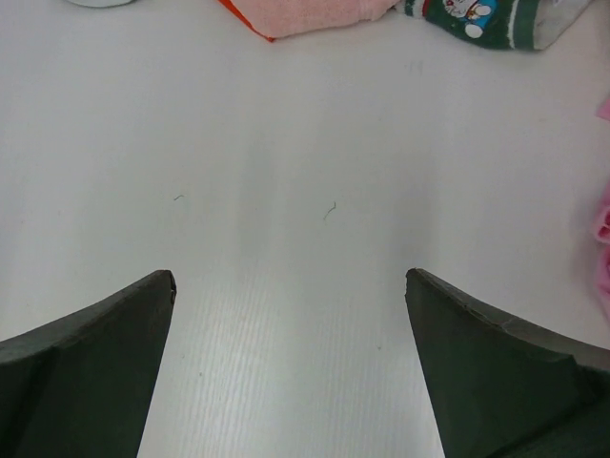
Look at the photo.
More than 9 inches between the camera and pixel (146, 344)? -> No
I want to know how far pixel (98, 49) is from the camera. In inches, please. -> Along the camera's viewing axis, pixel (98, 49) is 15.9 inches out.
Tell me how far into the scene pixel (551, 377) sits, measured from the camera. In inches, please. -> The depth of pixel (551, 377) is 2.7 inches.
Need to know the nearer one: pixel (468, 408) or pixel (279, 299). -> Of pixel (279, 299) and pixel (468, 408), the one nearer the lens is pixel (468, 408).
